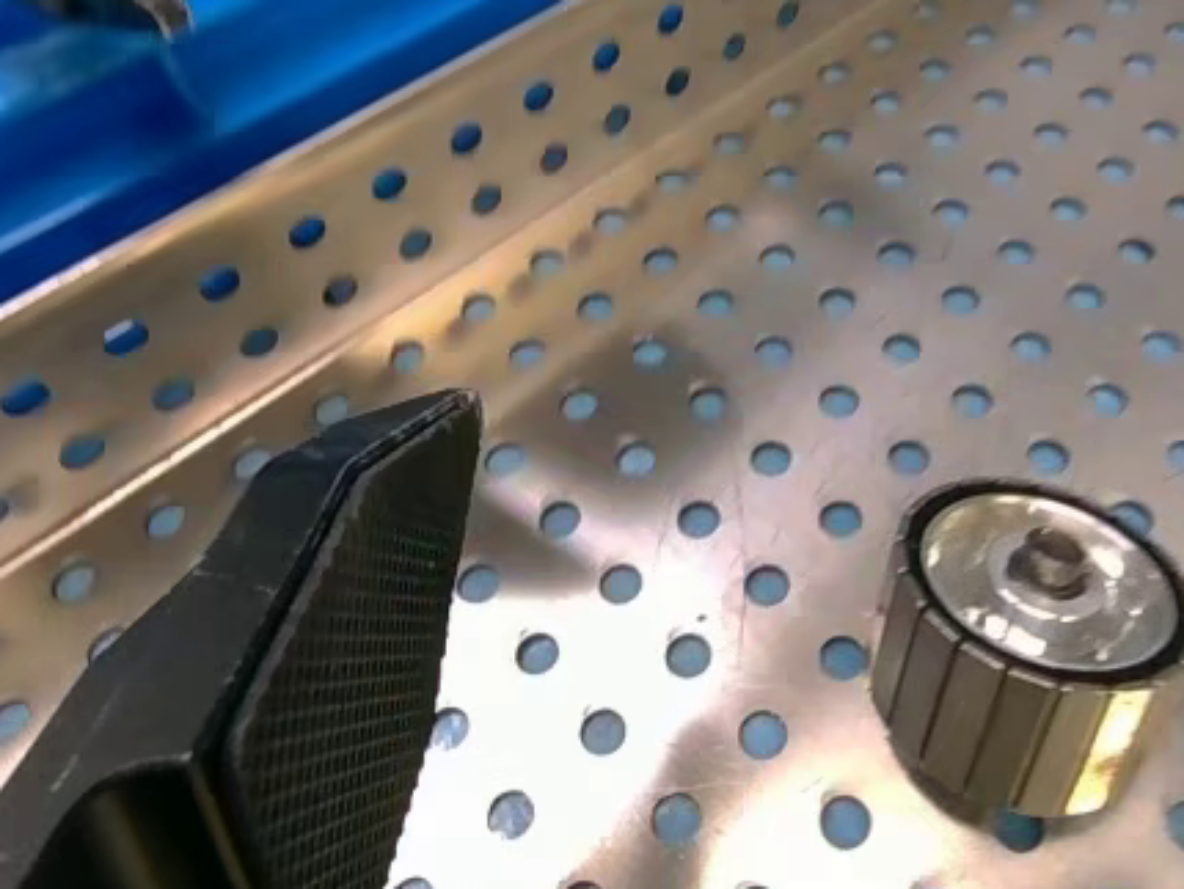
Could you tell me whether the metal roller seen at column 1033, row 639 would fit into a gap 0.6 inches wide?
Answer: No
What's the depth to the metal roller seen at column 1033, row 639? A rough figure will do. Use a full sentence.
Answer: Measured from the camera, the metal roller seen at column 1033, row 639 is 5 inches away.
